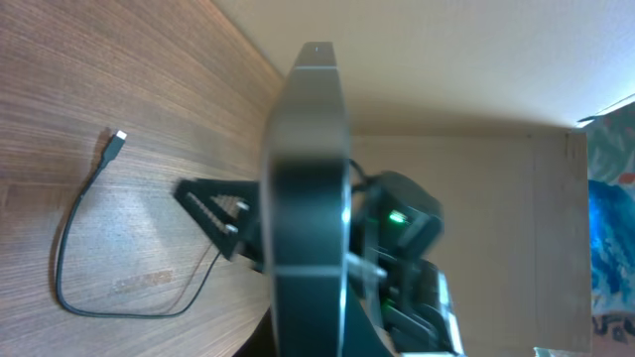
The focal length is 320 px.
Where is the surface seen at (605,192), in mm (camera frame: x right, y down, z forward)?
(2097, 98, 2317)

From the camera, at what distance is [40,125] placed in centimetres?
25.5

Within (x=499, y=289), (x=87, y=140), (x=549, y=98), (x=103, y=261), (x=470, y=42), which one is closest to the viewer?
(x=87, y=140)

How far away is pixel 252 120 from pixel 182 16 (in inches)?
8.48

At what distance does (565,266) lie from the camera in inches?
36.94

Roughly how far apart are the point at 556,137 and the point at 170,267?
1.088 metres

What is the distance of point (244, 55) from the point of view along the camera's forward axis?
0.546m

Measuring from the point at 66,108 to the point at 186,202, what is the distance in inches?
5.18

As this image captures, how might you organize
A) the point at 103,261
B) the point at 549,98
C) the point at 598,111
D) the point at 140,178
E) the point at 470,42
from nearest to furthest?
the point at 103,261 < the point at 140,178 < the point at 470,42 < the point at 549,98 < the point at 598,111

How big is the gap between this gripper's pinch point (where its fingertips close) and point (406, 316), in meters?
0.221

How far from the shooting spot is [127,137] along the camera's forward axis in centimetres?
33.4

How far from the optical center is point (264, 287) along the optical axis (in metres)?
0.674

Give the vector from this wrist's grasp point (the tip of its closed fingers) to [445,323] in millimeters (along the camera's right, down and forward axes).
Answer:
(116, 96, 192)

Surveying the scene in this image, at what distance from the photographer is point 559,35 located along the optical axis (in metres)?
0.477

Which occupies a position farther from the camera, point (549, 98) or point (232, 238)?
point (549, 98)

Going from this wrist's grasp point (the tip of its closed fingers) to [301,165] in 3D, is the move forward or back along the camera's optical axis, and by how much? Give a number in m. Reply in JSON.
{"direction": "back", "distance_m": 0.048}

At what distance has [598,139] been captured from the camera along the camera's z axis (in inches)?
92.90

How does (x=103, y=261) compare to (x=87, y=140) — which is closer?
(x=87, y=140)

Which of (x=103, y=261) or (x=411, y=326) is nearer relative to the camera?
(x=411, y=326)

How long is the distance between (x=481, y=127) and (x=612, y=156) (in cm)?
216.2

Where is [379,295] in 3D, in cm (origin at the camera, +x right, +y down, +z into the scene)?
(5.6, 10.5, 29.1)

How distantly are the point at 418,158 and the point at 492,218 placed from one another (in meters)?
0.296

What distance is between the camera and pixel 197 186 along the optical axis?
27.6 centimetres

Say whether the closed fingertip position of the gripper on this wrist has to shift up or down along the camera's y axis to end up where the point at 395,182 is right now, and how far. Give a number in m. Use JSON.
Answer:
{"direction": "up", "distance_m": 0.031}

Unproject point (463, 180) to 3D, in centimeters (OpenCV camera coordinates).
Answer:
(46.8, 0.5, 102.9)

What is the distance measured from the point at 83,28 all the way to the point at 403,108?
718 mm

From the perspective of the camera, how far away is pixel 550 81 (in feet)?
2.061
